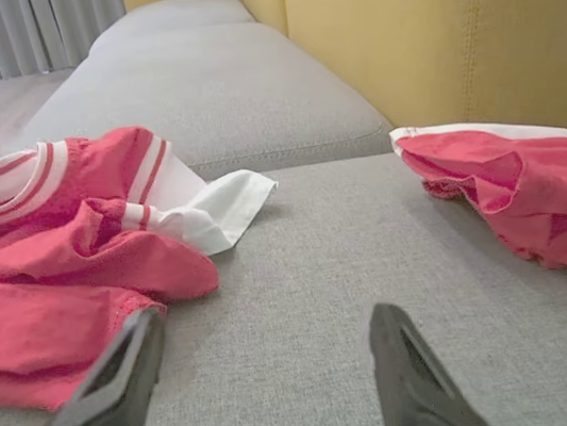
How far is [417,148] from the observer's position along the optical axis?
1.116 ft

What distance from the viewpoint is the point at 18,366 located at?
0.213m

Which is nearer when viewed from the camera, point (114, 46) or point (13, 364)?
point (13, 364)

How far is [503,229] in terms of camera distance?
26.7 cm

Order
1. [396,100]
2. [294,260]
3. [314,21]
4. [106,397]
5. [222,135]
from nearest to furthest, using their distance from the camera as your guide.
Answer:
1. [106,397]
2. [294,260]
3. [222,135]
4. [396,100]
5. [314,21]

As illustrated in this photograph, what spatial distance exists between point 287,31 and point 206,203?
55.97 inches

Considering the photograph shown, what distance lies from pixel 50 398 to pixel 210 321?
0.085 meters

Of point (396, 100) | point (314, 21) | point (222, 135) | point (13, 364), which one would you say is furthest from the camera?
point (314, 21)

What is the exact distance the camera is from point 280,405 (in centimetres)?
21.5

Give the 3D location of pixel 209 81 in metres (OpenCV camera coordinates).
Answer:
(-0.119, -0.206, 0.861)

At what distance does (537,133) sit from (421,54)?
33.6 centimetres

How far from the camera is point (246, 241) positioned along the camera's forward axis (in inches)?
13.28

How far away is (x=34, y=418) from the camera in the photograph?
21.8 centimetres

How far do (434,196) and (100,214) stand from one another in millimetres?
226

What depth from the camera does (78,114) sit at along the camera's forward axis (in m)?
0.798

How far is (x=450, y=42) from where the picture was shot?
0.626m

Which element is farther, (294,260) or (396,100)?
(396,100)

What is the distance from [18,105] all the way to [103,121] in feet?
7.397

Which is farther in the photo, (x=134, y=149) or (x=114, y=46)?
(x=114, y=46)

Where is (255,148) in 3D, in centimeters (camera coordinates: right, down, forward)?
(-3.5, -7.8, 66.0)

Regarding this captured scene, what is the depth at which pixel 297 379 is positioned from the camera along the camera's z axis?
8.95 inches

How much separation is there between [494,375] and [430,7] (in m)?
0.529

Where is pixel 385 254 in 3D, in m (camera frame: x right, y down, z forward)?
(0.060, 0.025, 0.312)
